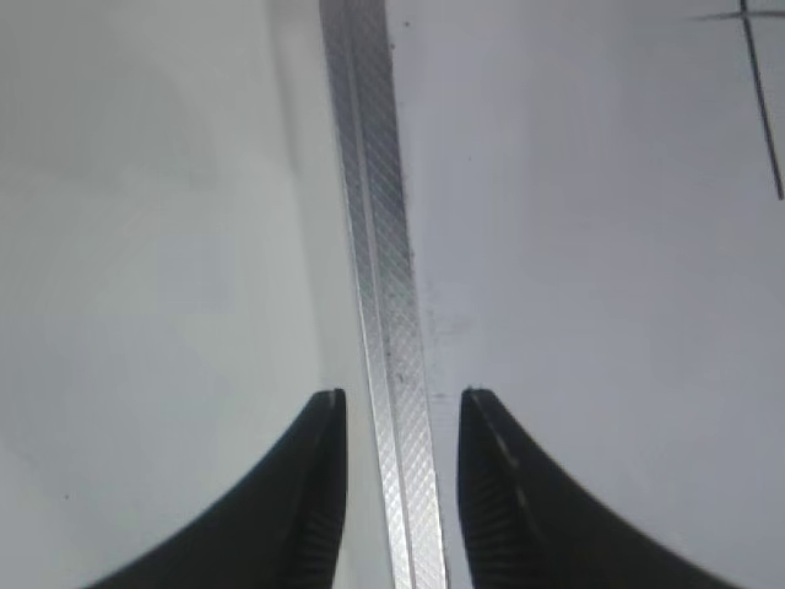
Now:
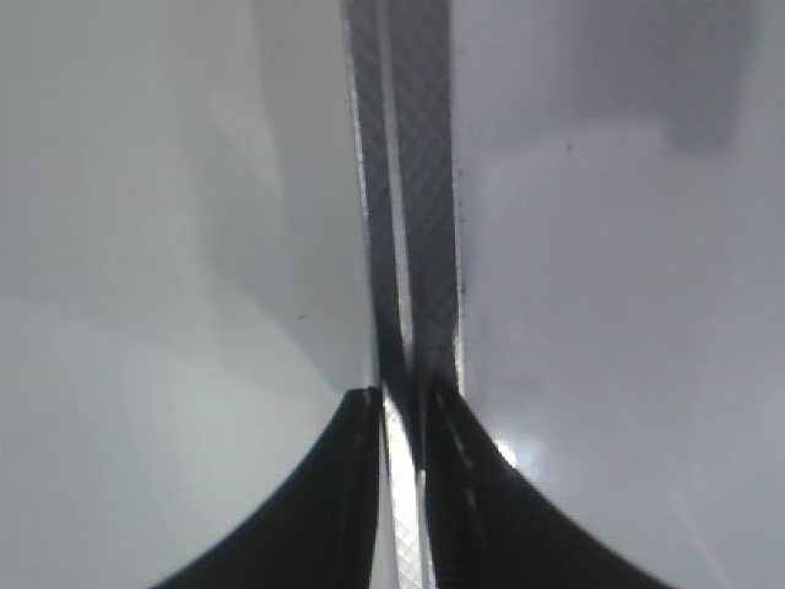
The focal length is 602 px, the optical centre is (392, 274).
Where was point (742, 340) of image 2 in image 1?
[602, 284]
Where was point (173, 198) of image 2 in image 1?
[230, 198]
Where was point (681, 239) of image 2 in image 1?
[550, 216]
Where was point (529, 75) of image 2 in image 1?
[443, 117]
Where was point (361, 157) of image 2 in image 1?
[344, 170]
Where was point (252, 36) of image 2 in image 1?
[278, 100]
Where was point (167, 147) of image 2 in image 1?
[227, 167]
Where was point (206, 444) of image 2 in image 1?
[247, 368]
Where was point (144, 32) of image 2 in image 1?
[216, 100]
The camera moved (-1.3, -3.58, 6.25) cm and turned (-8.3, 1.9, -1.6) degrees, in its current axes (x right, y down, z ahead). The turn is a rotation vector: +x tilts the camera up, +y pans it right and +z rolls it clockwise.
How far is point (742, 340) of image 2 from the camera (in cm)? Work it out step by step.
In image 1: (602, 284)
Lens distortion: small
Corrected for the turn = (602, 284) rotated by (8.3, -1.9, 1.6) degrees = (582, 202)
Shift in x = 582 - 742 = -160 px
Pixels from centre = 582 - 392 = 190 px
Depth = (focal length * move right - pixels from centre * move ahead) / shift = (602 * (-1.3) - 190 * 6.25) / (-160) = (-782.6 - 1187.5) / (-160) = -1970.1 / (-160) = 12.3 cm
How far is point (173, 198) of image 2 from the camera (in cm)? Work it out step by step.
In image 1: (230, 198)
Lens distortion: small
Corrected for the turn = (230, 198) rotated by (8.3, -1.9, 1.6) degrees = (207, 101)
Shift in y = 101 - 198 = -97 px
Pixels from centre = 101 - 274 = -173 px
Depth = (focal length * move down - pixels from centre * move ahead) / shift = (602 * (-3.58) - (-173) * 6.25) / (-97) = (-2155.16 - (-1081.25)) / (-97) = -1073.91 / (-97) = 11.1 cm
